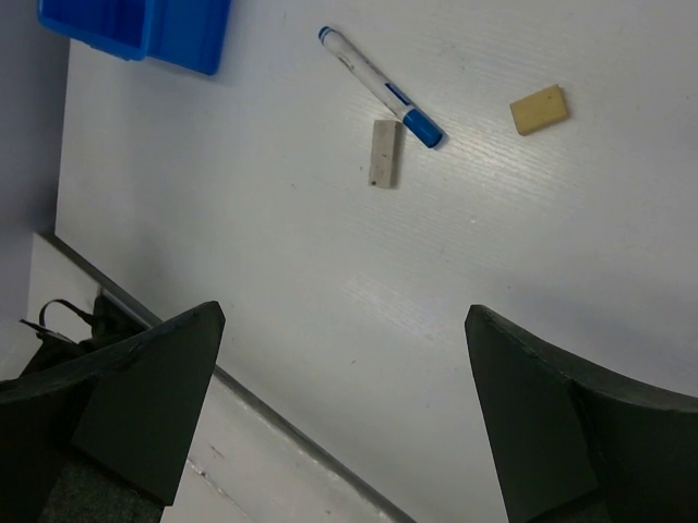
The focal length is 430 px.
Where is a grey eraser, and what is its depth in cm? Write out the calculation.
Pixel: (383, 153)
Endpoints: (381, 187), (388, 120)
Size in pixels = sqrt((388 - 381)**2 + (187 - 120)**2) = 67 px
Physical size ~ 5.4 cm
Distance = focal length * physical size / size in pixels = 430 * 5.4 / 67 = 34.7 cm
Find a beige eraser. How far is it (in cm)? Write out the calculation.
Pixel: (539, 109)
Endpoints: (533, 94), (546, 127)
Size in pixels = sqrt((546 - 533)**2 + (127 - 94)**2) = 35 px
Physical size ~ 2.4 cm
Distance = focal length * physical size / size in pixels = 430 * 2.4 / 35 = 29.5 cm
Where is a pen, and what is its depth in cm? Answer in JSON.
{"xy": [382, 86], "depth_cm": 34.3}
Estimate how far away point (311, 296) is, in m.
0.420
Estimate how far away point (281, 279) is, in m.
0.438
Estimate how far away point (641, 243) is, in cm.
27.4
